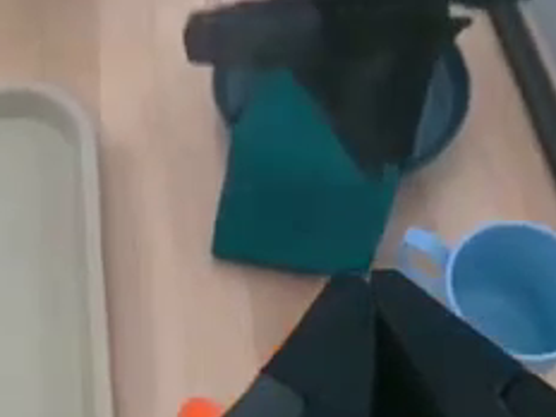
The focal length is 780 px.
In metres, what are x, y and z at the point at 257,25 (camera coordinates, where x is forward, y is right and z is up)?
(0.310, -0.008, 0.074)

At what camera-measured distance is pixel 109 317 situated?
0.525m

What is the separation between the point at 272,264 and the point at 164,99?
17.2 cm

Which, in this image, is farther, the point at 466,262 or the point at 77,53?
the point at 77,53

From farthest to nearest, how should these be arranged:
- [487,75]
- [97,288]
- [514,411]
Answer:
1. [487,75]
2. [97,288]
3. [514,411]

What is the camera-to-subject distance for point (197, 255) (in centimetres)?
54.9

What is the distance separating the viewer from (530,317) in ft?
1.647

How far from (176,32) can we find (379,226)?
0.260 metres

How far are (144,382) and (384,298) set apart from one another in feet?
1.421

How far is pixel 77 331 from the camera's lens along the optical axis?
1.698 ft

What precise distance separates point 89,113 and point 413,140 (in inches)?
12.31

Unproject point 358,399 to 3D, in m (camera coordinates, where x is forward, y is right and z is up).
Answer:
(0.069, 0.007, -0.017)

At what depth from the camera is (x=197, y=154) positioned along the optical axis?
59.2 cm

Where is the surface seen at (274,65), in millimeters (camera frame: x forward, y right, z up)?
(318, -1, 59)

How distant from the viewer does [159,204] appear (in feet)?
1.865

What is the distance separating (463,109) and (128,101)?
0.861 ft

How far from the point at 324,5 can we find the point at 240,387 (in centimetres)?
27.0

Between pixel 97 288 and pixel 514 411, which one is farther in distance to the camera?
pixel 97 288

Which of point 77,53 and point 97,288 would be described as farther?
point 77,53

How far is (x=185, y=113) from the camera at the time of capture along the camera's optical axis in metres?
0.611

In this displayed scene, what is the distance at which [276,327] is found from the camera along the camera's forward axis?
52.3 cm

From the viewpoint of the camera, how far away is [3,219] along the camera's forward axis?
0.560 metres

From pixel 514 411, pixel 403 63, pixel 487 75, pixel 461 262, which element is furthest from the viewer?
pixel 487 75
